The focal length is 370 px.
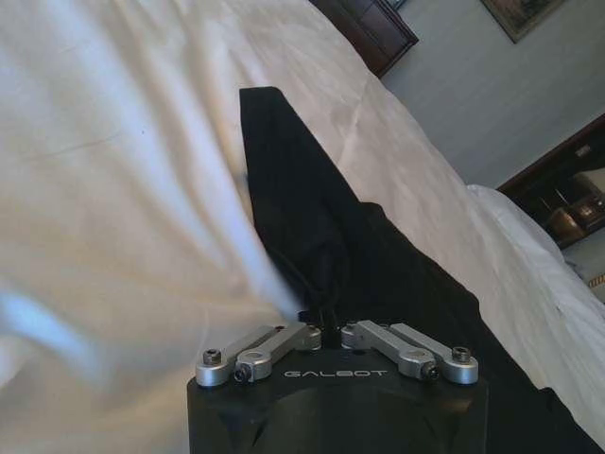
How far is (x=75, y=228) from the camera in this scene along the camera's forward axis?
5.64 inches

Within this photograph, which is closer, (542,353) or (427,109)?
(542,353)

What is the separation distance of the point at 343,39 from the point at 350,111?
2.486ft

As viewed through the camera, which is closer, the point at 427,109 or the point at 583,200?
the point at 583,200

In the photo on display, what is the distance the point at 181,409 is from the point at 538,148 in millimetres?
3854

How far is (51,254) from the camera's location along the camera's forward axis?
0.130 metres

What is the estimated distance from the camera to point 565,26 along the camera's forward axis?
2806 millimetres

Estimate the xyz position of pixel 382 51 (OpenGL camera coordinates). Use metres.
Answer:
(0.557, 1.296, -2.651)

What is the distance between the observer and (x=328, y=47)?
0.887 metres

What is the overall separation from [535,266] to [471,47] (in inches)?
99.80

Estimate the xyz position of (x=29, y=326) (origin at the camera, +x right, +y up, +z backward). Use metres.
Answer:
(-0.081, -0.028, -0.109)

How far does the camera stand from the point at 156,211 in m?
0.173

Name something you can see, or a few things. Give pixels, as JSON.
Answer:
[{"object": "T-shirt", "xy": [312, 218]}]

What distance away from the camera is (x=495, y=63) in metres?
2.992

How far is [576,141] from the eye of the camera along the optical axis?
3074 mm

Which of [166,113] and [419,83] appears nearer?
[166,113]

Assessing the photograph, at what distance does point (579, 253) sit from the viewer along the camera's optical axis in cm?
231.5

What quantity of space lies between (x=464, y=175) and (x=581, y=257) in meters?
1.385
